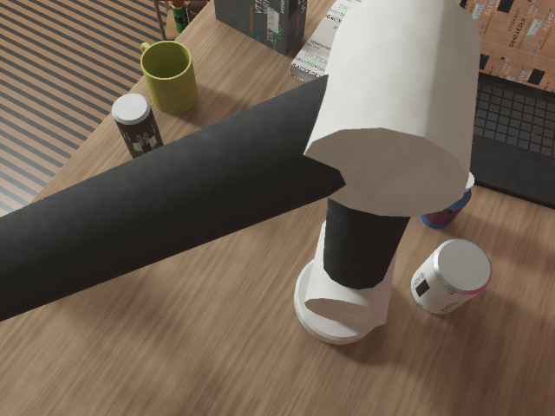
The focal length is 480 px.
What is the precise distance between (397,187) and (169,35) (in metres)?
1.90

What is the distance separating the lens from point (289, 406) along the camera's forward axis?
63.0 centimetres

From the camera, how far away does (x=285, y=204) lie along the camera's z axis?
302mm

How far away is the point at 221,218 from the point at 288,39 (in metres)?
0.63

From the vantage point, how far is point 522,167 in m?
0.78

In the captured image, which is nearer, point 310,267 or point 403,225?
point 403,225

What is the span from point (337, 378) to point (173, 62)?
569 mm

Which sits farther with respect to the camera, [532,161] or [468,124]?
[532,161]

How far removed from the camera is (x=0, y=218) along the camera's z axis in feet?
1.12

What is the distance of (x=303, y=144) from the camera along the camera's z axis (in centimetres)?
27.8

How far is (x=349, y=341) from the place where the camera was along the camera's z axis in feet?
2.14

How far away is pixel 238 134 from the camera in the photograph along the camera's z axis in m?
0.29

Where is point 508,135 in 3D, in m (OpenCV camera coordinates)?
(0.388, -0.121, 0.810)

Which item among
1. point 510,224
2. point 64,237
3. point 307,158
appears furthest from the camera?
point 510,224

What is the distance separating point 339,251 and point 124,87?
1644 millimetres

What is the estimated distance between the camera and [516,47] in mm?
825

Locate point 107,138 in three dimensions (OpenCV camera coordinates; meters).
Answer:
(-0.282, -0.116, 0.800)
